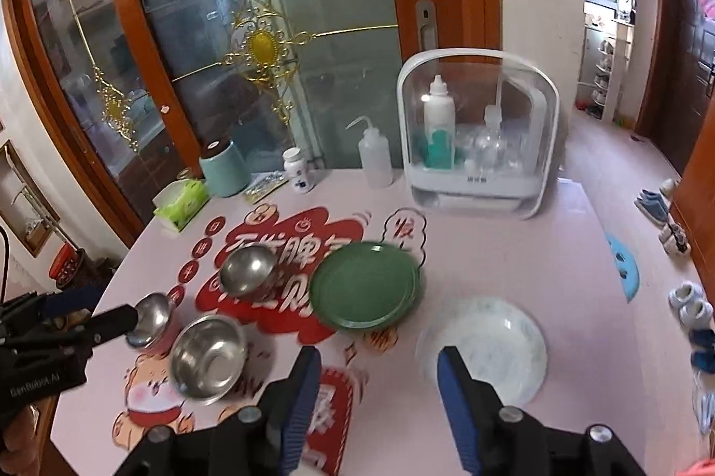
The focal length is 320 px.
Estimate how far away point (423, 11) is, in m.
0.425
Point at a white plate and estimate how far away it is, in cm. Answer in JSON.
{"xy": [502, 348], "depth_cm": 40.8}
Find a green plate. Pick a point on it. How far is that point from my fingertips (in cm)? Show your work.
Where the fingertips would meet: pixel (381, 358), depth ≈ 12.9 cm
Green plate: pixel (364, 285), depth ≈ 51.1 cm
Forward = object depth − fingertip depth = 51.1 − 12.9 = 38.2 cm
Right of the fingertips ≈ -2.4 cm
Down from the fingertips ≈ -1.3 cm
Total distance = √(forward² + right² + down²) = √(38.2² + (-2.4)² + (-1.3)²) = 38.3 cm
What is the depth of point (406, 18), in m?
0.447
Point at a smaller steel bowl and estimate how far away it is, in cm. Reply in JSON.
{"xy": [209, 355], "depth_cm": 46.1}
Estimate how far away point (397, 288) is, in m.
0.493
